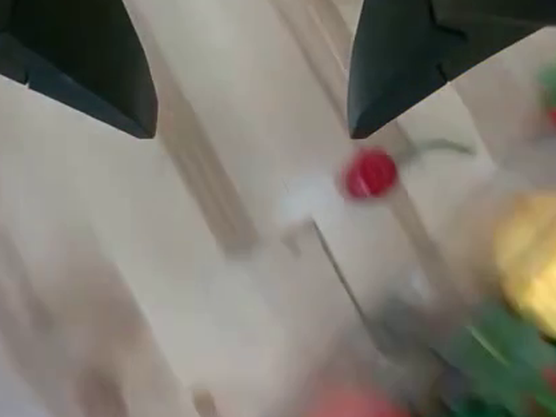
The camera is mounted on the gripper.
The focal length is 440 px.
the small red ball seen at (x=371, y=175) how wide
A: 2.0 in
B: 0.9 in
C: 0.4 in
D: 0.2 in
B: 0.9 in

